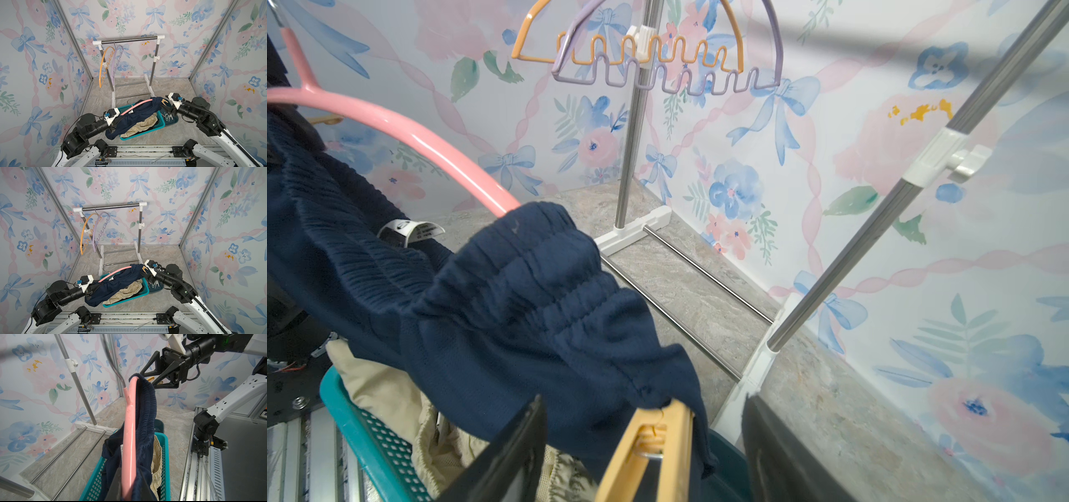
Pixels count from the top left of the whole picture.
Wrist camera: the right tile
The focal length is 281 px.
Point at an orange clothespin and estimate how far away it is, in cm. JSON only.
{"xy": [654, 448], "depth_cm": 10.5}
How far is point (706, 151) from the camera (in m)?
0.74
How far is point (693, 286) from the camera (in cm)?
64.3
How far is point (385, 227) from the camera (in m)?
0.20
